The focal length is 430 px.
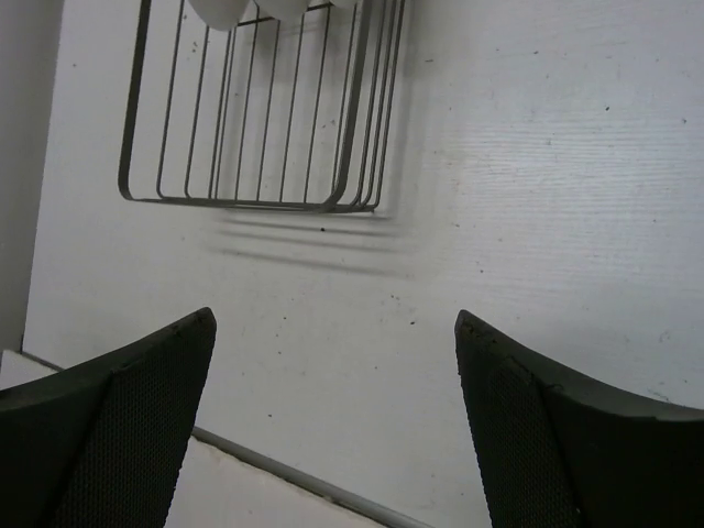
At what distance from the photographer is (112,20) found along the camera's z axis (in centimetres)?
63.2

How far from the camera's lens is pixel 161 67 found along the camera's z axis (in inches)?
22.19

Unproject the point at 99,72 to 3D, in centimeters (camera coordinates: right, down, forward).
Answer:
(-38.2, -30.0, 64.3)

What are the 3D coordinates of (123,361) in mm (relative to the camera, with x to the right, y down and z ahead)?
(-51, 20, 96)

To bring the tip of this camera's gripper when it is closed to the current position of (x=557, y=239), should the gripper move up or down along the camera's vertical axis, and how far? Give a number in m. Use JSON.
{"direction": "up", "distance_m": 0.039}

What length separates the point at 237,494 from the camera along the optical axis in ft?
1.482

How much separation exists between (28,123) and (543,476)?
37.49 inches

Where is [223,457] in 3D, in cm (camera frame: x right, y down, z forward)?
(-13.9, 20.2, 46.4)

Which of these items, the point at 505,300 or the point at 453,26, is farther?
the point at 453,26

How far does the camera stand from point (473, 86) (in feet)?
1.148

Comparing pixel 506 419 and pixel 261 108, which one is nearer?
pixel 506 419

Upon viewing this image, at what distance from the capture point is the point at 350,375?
39.4 cm

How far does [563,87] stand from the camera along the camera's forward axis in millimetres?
311

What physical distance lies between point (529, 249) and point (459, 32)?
0.631 ft

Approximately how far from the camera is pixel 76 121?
66.8 cm

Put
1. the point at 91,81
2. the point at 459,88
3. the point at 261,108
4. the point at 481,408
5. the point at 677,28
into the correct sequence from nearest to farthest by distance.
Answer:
the point at 481,408, the point at 677,28, the point at 459,88, the point at 261,108, the point at 91,81

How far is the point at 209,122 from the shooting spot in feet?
1.670

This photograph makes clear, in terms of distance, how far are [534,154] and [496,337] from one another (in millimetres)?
250

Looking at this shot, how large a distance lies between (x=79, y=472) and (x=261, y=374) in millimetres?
381

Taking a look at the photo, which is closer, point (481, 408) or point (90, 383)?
point (90, 383)

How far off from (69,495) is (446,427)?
31.2 centimetres

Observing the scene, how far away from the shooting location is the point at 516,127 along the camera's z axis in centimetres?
32.9

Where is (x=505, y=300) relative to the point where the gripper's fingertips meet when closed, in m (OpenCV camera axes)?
(0.123, 0.007, 0.179)

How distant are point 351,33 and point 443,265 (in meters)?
0.245

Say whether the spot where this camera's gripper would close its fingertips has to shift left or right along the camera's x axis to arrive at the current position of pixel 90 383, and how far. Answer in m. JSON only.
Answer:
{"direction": "left", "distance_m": 0.045}

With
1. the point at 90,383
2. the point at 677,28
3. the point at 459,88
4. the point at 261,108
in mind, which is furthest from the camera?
the point at 261,108

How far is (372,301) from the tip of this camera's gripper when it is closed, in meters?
0.239
